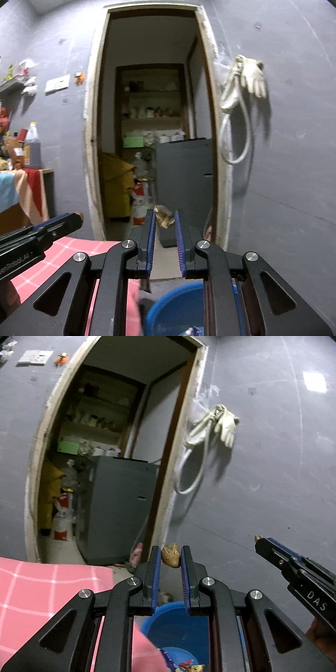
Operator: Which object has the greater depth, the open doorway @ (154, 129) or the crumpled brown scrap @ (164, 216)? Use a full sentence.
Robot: Comparing how far the open doorway @ (154, 129) and the crumpled brown scrap @ (164, 216) are from the camera, the farther is the open doorway.
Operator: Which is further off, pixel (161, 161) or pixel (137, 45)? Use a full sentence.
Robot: Between pixel (161, 161) and pixel (137, 45), the greater distance from the camera belongs to pixel (137, 45).
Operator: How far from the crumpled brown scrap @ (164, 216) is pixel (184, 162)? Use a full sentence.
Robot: In the real scene, pixel (184, 162) and the crumpled brown scrap @ (164, 216) are separated by 105.9 centimetres, point to point.
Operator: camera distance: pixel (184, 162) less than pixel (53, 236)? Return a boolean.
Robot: false
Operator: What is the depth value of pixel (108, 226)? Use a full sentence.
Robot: Pixel (108, 226) sits 90.8 centimetres from the camera.
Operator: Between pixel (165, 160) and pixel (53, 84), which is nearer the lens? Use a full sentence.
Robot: When pixel (53, 84) and pixel (165, 160) are compared by distance to the camera, the closer is pixel (53, 84).
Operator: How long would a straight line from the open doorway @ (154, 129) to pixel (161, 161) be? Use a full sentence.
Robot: A string stretched from the open doorway @ (154, 129) to pixel (161, 161) would measure 103.0 centimetres.
